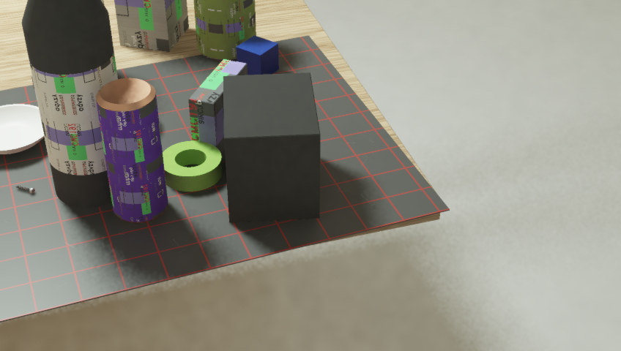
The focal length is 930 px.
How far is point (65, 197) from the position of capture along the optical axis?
2.991ft

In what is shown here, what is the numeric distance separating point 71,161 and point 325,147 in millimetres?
269

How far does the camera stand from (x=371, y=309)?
1.727 metres

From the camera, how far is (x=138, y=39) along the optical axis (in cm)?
116.7

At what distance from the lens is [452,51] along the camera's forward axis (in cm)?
251.9

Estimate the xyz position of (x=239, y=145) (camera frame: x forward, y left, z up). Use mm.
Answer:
(841, 64, 27)

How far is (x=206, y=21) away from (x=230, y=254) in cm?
36.9

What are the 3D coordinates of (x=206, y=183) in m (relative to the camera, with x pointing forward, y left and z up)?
(0.934, 0.104, -0.008)

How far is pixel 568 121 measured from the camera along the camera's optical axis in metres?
2.244

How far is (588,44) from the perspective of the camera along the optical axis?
2.551 metres

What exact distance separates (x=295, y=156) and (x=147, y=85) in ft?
0.485

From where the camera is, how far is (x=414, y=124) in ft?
7.315

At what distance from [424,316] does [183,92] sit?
0.804 m

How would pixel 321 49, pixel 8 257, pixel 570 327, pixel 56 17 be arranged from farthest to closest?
1. pixel 570 327
2. pixel 321 49
3. pixel 8 257
4. pixel 56 17

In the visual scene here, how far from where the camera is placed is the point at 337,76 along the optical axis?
111.7cm

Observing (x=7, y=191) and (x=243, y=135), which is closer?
(x=243, y=135)

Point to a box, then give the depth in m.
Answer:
(272, 147), 0.845 m
